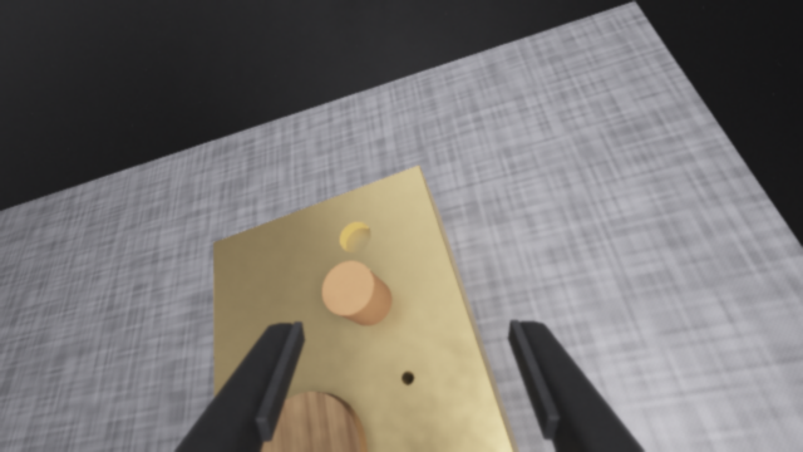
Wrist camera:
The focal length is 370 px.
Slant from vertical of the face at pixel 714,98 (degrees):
90
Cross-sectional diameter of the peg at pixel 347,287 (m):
0.021
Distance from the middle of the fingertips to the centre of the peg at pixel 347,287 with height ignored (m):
0.036
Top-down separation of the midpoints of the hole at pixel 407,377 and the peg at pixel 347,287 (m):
0.036
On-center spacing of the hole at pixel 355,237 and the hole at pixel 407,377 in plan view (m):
0.068
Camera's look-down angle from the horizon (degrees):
61
